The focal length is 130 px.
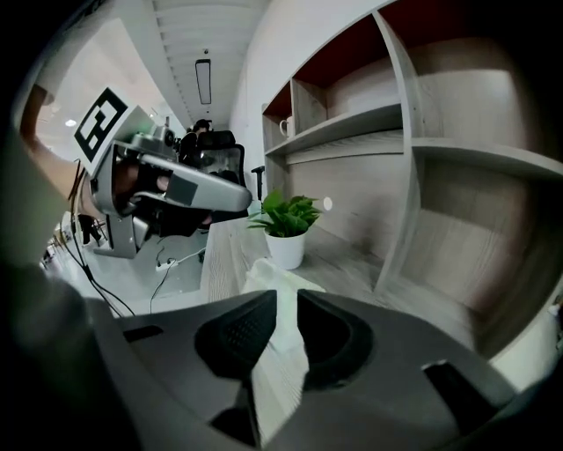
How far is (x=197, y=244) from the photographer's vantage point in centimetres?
137.5

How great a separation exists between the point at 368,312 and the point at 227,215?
3.249 feet

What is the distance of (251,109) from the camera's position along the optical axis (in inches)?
44.43

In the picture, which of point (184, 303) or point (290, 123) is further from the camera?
point (184, 303)

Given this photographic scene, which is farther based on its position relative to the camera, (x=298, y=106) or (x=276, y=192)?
(x=298, y=106)

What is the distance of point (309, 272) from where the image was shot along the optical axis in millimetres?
306

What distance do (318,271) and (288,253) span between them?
9.0cm

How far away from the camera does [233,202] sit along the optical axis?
119 mm

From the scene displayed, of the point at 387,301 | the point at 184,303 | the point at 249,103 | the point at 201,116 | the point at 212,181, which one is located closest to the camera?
the point at 212,181

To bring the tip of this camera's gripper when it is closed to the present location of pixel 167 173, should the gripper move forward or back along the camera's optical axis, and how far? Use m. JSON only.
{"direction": "back", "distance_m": 0.024}

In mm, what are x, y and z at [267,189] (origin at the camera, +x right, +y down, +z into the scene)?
(-95, -184, 695)

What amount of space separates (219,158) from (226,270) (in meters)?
1.174

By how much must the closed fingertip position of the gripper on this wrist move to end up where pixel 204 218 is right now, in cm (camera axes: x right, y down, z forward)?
(-9.1, -5.9, 3.9)

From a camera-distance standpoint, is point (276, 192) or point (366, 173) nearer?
point (276, 192)

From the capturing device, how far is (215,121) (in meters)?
3.053

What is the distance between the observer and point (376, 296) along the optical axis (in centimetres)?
21.4

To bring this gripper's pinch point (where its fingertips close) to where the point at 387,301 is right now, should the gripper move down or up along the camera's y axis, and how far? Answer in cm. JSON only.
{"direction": "down", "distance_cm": 9.8}

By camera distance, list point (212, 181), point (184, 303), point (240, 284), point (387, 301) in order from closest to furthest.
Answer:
1. point (212, 181)
2. point (387, 301)
3. point (240, 284)
4. point (184, 303)

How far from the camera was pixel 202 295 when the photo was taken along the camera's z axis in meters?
0.235

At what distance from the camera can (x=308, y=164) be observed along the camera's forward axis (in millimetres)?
534

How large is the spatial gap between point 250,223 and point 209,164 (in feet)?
2.835

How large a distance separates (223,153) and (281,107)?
86.3cm

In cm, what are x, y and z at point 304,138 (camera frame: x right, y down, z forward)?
(5.7, -25.3, 35.0)

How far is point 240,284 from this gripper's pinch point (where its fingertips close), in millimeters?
206

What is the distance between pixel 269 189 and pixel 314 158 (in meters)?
0.304

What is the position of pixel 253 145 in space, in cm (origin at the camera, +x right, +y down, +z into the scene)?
(-33.0, -81.3, 123.9)

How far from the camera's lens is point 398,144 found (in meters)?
0.211
